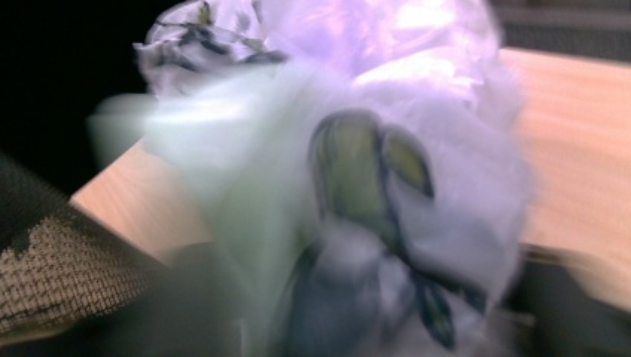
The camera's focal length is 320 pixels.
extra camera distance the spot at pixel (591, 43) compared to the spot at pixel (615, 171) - 91.0 cm.
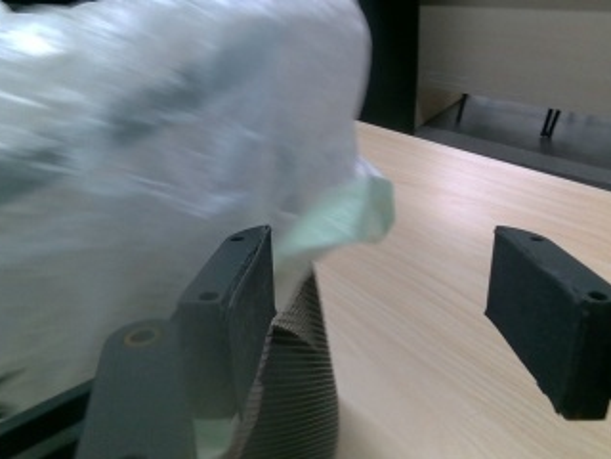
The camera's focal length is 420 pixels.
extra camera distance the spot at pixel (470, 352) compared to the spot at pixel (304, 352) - 9.8 cm.
